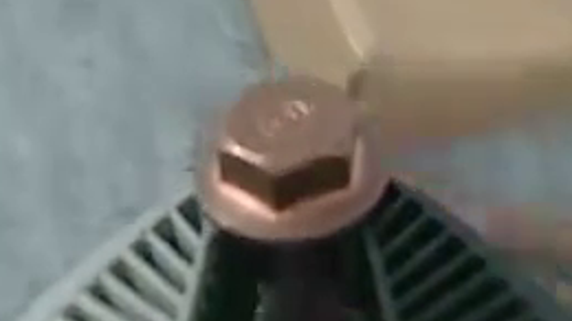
A grasp on the bolt requires a jaw opening of about 2cm.
